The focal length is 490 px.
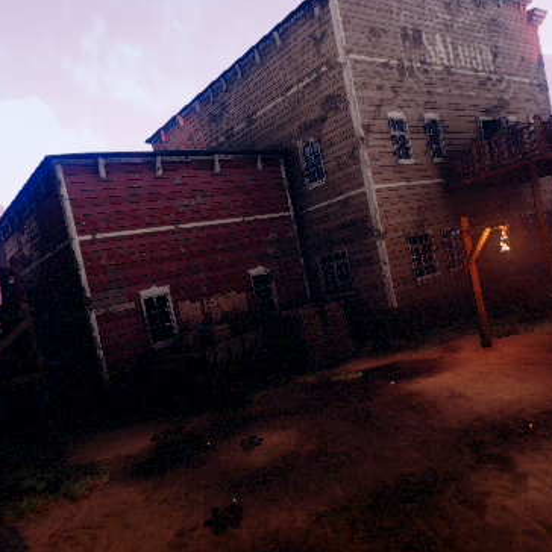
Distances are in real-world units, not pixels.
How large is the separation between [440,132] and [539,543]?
16345 mm

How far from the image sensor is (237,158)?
1628 cm

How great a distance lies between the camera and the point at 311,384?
1267 centimetres

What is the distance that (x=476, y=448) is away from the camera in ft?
22.8

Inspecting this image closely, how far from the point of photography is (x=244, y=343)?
1262 cm

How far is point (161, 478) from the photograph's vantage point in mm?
7695

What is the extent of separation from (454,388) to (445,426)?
2215 millimetres

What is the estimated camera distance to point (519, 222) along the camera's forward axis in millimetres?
21907

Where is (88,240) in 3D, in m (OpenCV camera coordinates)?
(-5.02, -0.94, 12.50)

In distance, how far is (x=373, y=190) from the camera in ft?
52.0

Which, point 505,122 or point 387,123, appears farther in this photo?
point 505,122

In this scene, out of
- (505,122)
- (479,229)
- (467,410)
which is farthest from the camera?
(505,122)

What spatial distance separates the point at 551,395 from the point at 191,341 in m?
7.56

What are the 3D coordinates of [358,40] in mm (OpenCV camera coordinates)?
(2407, -7240, 16446)

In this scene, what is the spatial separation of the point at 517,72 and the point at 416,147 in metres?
9.13

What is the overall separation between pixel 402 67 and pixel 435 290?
7543 mm

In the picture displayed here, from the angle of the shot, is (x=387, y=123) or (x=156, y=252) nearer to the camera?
(x=156, y=252)

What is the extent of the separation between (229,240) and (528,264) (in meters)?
13.4

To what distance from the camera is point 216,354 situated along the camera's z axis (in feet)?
37.4

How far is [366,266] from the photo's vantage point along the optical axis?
1631cm

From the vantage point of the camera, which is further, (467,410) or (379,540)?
(467,410)

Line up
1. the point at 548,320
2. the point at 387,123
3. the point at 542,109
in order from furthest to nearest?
the point at 542,109 > the point at 387,123 > the point at 548,320

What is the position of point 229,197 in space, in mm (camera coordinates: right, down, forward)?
(-1577, -2457, 15863)
